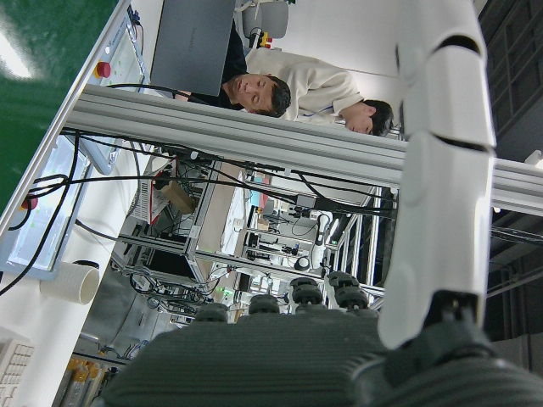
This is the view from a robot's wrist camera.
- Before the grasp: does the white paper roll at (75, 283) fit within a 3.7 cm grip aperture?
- no
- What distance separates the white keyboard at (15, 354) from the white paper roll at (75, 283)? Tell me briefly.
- Straight line: 17.2 cm.
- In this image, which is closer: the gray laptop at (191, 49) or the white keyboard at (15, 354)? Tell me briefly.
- The closer one is the white keyboard.
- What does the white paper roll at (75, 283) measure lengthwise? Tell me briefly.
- It's 10.8 cm long.
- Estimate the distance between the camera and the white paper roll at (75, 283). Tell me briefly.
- It's 85.5 cm away.
